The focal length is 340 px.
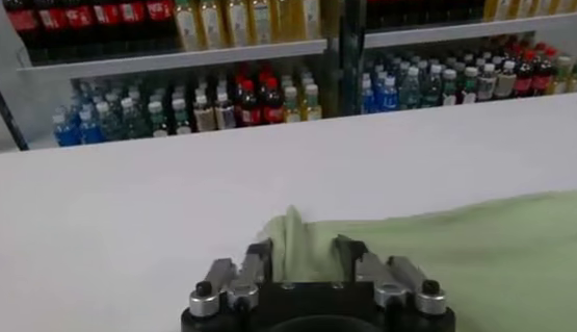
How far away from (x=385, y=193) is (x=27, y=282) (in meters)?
0.273

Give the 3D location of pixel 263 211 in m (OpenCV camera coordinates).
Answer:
(-0.020, 0.037, 0.279)

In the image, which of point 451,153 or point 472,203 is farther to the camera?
point 451,153

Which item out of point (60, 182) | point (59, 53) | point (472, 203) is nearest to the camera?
point (472, 203)

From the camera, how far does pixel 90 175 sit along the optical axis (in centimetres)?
33.3

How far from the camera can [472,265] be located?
0.225 m

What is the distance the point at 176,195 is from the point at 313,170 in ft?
0.414

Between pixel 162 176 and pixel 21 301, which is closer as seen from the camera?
pixel 21 301

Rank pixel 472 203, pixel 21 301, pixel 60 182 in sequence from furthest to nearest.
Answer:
pixel 60 182, pixel 472 203, pixel 21 301

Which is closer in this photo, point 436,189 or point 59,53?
point 436,189

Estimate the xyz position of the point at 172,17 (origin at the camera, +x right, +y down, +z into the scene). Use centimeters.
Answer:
(-33.1, -42.2, 96.6)

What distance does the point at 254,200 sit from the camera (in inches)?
11.45

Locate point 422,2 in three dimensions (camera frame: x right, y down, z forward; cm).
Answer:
(41.9, -50.8, 105.9)

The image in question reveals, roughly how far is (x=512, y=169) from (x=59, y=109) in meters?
1.226

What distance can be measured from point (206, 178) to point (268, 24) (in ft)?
2.668

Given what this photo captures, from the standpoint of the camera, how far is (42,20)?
91.5cm

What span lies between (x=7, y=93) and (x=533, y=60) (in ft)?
5.464

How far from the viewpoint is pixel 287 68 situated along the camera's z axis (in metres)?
1.271

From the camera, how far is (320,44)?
1.030 meters

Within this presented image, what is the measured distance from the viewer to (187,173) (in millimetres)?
328

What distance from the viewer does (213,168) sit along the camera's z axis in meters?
0.335

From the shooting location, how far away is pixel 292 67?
1.275 metres

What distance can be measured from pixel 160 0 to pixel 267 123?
47.7 cm
